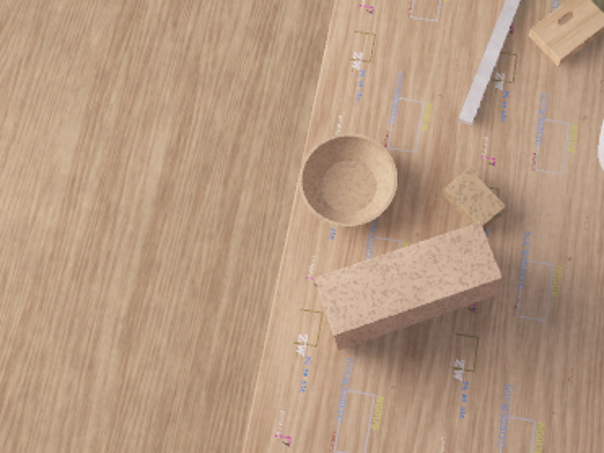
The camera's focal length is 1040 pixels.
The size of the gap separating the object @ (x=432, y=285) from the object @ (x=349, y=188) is 0.048 metres.
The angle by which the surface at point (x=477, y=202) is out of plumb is 90°.
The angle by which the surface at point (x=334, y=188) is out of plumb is 90°.
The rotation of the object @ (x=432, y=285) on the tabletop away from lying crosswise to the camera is 17°.
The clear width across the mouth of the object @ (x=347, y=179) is 0.093 metres.
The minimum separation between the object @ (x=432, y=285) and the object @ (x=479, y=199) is 0.010 metres.
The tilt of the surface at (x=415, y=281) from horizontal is 0°.
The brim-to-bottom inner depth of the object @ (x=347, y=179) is 0.023 metres.
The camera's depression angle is 72°.
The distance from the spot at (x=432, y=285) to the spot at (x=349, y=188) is 0.160 metres.
